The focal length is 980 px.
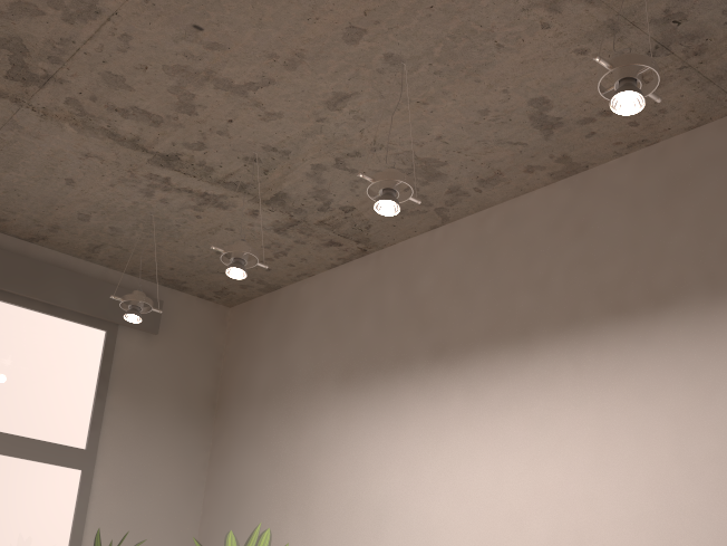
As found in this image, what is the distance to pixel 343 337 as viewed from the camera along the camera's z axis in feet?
14.3

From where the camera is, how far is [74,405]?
4625 mm

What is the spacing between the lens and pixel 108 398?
4746mm

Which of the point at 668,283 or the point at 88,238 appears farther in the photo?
the point at 88,238

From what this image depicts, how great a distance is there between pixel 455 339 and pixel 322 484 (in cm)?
92

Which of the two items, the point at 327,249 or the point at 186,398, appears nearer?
the point at 327,249

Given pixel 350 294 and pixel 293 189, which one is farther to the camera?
pixel 350 294

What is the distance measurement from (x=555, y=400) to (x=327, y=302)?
1.56 metres

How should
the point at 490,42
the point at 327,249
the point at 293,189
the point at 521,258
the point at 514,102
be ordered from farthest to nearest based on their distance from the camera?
1. the point at 327,249
2. the point at 293,189
3. the point at 521,258
4. the point at 514,102
5. the point at 490,42

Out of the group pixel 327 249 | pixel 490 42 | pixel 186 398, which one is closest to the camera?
pixel 490 42

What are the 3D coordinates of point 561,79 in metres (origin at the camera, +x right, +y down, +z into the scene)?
(0.58, -0.56, 2.98)

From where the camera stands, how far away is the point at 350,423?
411 cm

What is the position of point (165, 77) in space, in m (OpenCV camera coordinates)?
(-0.62, -0.61, 3.21)

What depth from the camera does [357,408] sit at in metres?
4.11

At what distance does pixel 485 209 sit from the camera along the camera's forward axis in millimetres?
3839

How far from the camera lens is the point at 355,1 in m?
2.75

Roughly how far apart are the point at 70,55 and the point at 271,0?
2.46 ft

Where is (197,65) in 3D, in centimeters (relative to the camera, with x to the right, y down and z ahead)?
(-50, -63, 313)

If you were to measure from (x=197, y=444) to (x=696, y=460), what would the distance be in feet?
9.48

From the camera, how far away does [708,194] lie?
3015 mm

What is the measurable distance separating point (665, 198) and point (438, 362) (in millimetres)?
1081

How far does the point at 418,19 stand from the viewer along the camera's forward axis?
2789 mm

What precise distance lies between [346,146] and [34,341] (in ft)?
6.48
